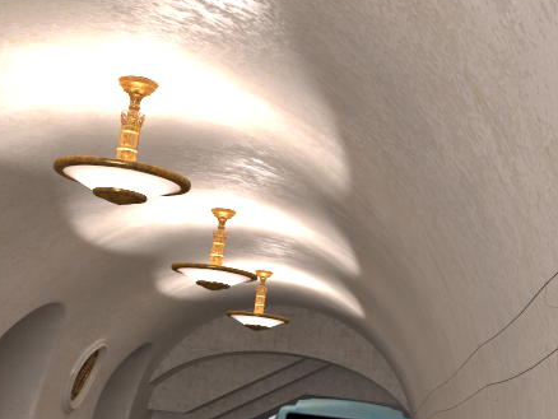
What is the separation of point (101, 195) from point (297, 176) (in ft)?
7.45

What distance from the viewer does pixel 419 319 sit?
434 inches

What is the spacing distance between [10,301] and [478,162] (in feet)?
31.7

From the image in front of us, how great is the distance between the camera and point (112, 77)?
868 centimetres

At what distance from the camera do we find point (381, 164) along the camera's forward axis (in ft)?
23.9

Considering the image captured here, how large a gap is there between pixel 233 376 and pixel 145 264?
7997 mm

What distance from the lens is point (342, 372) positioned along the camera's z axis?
24.8 metres

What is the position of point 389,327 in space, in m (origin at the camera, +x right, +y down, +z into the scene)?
(1.56, 1.68, 15.91)

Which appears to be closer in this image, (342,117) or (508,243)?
(508,243)

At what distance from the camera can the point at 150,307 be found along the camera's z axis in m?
18.7

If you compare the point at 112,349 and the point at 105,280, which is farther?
the point at 112,349

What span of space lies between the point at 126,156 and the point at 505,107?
199 inches

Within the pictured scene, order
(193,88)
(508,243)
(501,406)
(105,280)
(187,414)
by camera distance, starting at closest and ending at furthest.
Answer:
(508,243), (501,406), (193,88), (105,280), (187,414)

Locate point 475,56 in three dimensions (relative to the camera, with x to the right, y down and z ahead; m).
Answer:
(0.69, -0.53, 3.90)

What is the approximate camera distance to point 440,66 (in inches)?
176

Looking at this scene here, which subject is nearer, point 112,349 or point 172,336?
point 112,349

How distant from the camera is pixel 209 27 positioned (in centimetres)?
704

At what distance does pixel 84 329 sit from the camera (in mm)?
16757

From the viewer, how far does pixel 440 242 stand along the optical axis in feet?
23.1

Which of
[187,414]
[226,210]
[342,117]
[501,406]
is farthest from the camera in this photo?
[187,414]

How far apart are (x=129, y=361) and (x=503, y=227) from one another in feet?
57.8

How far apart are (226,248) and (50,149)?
607 centimetres

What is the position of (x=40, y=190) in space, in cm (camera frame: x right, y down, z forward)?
(-231, -18, 1130)
